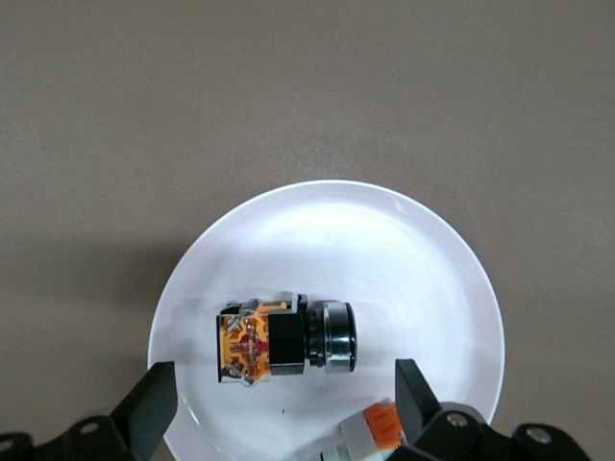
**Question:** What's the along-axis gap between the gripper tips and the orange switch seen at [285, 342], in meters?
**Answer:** 0.016 meters

